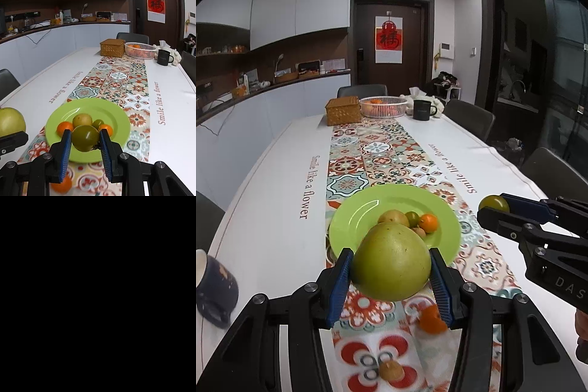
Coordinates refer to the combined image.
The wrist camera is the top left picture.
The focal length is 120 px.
(1) The green plate located at <120, 119> and pixel <79, 50>: which is further from the camera? Reply in plain English.
Solution: Pixel <79, 50> sits farther back.
(2) Checking: how far is pixel <99, 2> from my camera right now? Reply in plain English.
Solution: 1.664 m.
(3) From the camera, how far is pixel <131, 34>? Reply in plain English.
Solution: Depth: 1.198 m.
(4) Is the small green fruit located at <85, 138> less than 0.074 m out from the lens? True or false?
Solution: False
